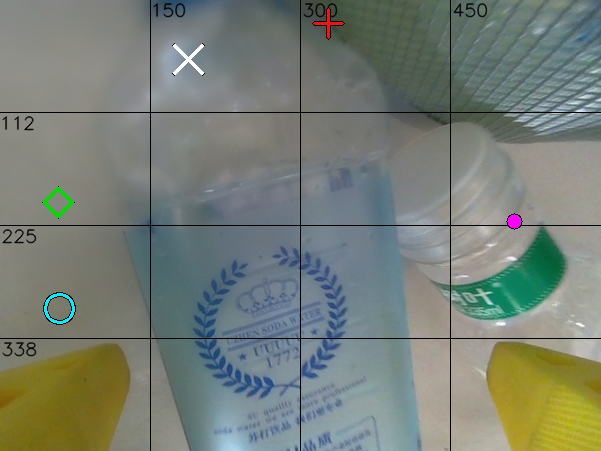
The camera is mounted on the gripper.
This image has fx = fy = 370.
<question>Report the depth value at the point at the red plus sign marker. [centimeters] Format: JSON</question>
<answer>{"value_cm": 10}</answer>
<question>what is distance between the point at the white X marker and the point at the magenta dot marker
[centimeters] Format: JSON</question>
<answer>{"value_cm": 9}</answer>
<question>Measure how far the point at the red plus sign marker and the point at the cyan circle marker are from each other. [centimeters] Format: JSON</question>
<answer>{"value_cm": 11}</answer>
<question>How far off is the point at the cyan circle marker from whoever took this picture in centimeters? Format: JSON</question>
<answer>{"value_cm": 10}</answer>
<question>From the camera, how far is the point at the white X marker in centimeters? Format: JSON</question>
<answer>{"value_cm": 9}</answer>
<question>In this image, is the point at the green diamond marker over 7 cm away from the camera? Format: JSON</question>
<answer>{"value": true}</answer>
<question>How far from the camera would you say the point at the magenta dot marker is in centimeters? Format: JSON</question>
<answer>{"value_cm": 10}</answer>
